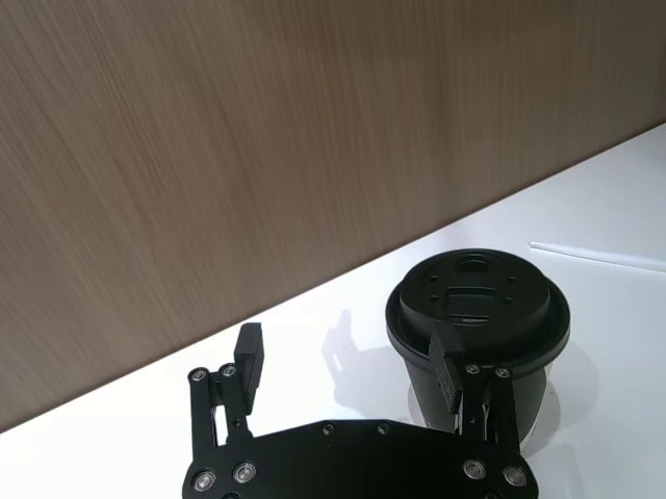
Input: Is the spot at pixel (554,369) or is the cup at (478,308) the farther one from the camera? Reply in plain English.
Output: The spot at pixel (554,369), I'd say.
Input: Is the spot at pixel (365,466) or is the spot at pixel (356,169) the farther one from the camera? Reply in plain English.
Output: The spot at pixel (356,169), I'd say.
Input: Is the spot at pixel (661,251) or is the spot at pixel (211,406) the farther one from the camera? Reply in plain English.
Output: The spot at pixel (661,251), I'd say.
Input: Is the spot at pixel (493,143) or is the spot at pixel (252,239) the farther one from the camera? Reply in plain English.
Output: The spot at pixel (493,143), I'd say.
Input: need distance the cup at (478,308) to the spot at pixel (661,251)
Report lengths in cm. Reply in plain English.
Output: Looks like 29.2 cm.
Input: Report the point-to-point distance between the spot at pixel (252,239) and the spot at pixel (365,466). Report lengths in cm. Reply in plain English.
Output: ~28.7 cm
